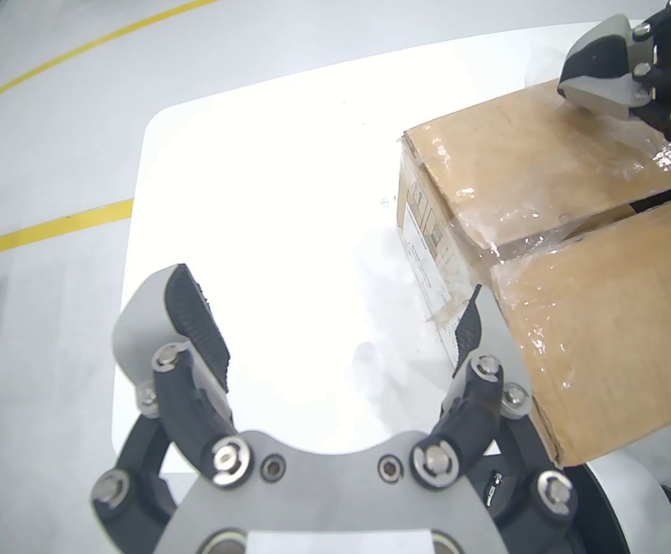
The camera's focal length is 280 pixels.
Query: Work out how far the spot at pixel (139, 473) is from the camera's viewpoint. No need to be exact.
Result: about 67 millimeters
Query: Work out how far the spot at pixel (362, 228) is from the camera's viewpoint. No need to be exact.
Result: about 371 millimeters
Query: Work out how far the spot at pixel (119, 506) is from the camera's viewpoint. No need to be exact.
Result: about 59 millimeters
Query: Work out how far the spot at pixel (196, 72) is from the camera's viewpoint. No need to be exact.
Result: about 1408 millimeters
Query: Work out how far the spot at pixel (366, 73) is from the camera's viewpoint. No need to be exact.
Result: about 441 millimeters
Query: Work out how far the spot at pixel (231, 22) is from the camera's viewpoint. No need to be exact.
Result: about 1480 millimeters
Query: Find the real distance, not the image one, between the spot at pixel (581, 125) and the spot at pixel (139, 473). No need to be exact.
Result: about 299 millimeters
